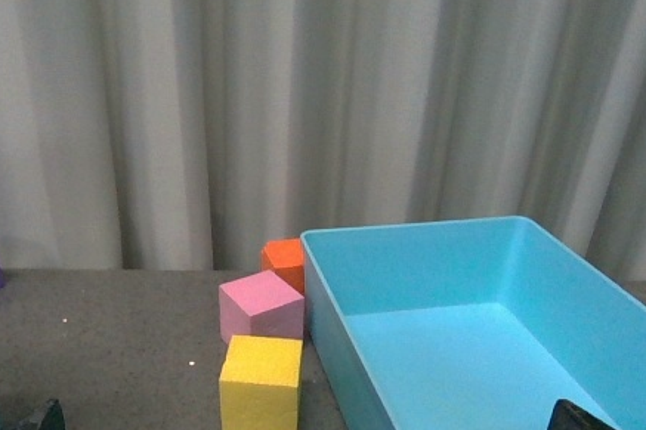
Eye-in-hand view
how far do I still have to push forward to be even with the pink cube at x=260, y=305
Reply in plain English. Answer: Looks like 14.5 inches.
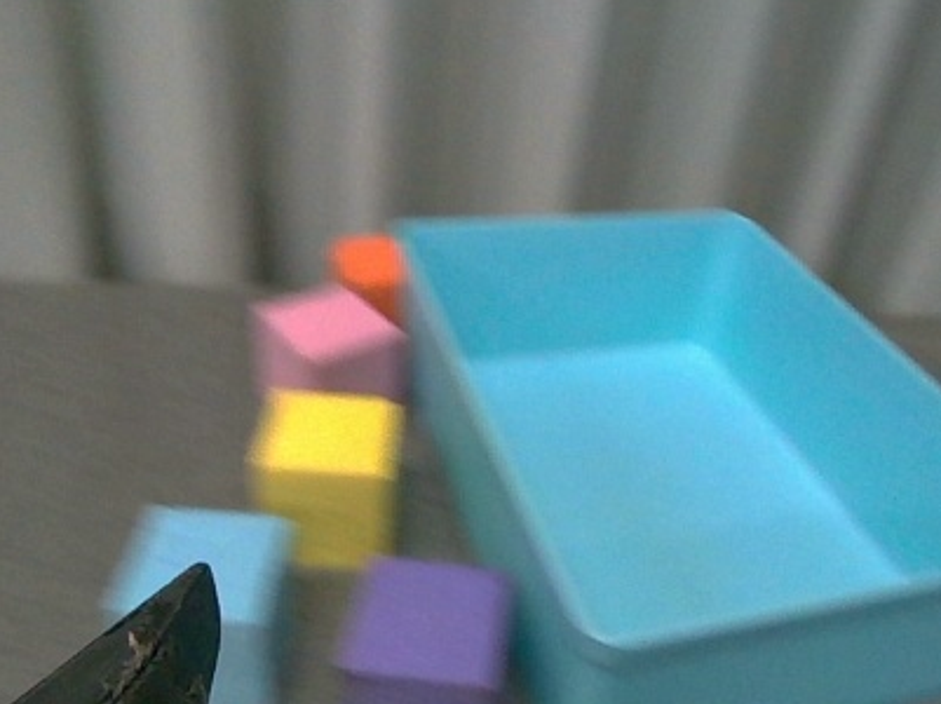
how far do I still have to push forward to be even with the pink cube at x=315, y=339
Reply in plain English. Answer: Looks like 14.8 inches.
